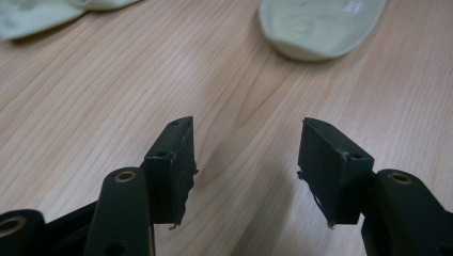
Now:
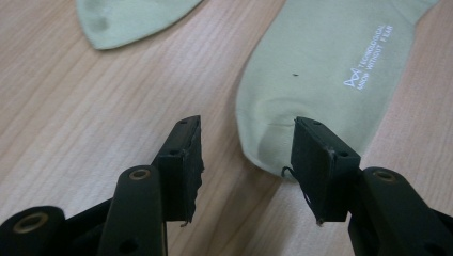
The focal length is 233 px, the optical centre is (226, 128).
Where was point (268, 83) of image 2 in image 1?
[281, 11]
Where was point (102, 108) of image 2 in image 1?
[150, 26]
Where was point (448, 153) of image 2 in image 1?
[433, 57]
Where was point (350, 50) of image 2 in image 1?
out of view
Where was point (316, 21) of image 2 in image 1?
out of view
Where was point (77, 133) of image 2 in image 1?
[129, 42]
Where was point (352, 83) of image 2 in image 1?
[348, 12]
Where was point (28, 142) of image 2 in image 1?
[90, 47]
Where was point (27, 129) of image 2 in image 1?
[90, 39]
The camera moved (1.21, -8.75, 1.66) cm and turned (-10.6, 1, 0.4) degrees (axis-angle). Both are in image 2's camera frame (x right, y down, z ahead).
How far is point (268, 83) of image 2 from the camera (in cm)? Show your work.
In image 1: (281, 11)
Lens distortion: small
With the camera's turn undone = (281, 11) rotated by (10.6, -1, -0.4) degrees = (282, -49)
Shift in y = -49 - 83 = -132 px
Pixels from centre = -49 - 128 = -177 px
Depth = (focal length * move down - pixels from centre * move ahead) / shift = (233 * (-8.75) - (-177) * 1.66) / (-132) = (-2038.75 - (-293.82)) / (-132) = -1744.93 / (-132) = 13.2 cm
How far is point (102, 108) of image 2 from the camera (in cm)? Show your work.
In image 1: (150, 26)
Lens distortion: small
With the camera's turn undone = (150, 26) rotated by (10.6, -1, -0.4) degrees = (136, -31)
Shift in y = -31 - 108 = -139 px
Pixels from centre = -31 - 128 = -159 px
Depth = (focal length * move down - pixels from centre * move ahead) / shift = (233 * (-8.75) - (-159) * 1.66) / (-139) = (-2038.75 - (-263.94)) / (-139) = -1774.81 / (-139) = 12.8 cm
